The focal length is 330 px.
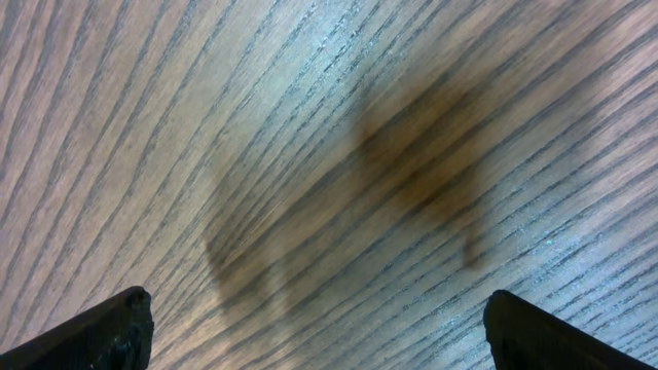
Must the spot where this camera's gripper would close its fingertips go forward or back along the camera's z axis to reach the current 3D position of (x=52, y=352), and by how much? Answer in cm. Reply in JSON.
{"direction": "back", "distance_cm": 3.5}

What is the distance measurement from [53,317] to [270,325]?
10.9 cm

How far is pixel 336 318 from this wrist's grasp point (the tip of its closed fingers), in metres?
0.03

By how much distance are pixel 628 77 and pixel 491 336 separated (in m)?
0.08

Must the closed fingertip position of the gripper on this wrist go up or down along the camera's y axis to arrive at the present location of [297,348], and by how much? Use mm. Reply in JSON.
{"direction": "down", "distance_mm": 31}

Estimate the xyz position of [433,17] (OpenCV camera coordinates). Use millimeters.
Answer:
(30, -46, 92)

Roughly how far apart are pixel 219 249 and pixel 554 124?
0.386ft

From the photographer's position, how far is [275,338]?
13.3 centimetres

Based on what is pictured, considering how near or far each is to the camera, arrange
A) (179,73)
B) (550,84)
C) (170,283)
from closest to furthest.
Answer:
1. (550,84)
2. (179,73)
3. (170,283)

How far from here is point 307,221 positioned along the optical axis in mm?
116

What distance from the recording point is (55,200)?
0.448ft

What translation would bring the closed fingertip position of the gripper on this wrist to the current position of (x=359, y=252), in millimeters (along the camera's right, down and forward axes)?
(12, -11, 21)

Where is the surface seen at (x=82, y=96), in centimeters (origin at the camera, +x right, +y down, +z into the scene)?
(-8.9, -3.2, 12.1)

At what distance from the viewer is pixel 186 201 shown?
12.4cm

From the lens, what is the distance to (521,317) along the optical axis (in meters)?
0.08

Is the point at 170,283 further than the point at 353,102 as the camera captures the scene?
Yes

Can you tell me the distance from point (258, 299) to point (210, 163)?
2.18 inches

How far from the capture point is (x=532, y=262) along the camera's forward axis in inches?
4.11

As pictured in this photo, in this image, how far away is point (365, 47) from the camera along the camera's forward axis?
0.10 metres

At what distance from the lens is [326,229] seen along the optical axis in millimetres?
116

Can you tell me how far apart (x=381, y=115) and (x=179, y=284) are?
0.10 m

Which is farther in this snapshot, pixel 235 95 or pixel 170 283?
pixel 170 283

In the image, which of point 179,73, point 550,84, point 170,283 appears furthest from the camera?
point 170,283

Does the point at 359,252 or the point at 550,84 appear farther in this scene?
the point at 359,252

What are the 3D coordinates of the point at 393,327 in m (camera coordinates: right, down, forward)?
(0.024, 0.052, 0.121)

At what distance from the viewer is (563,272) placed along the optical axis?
0.339 ft

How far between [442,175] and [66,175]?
0.14 metres
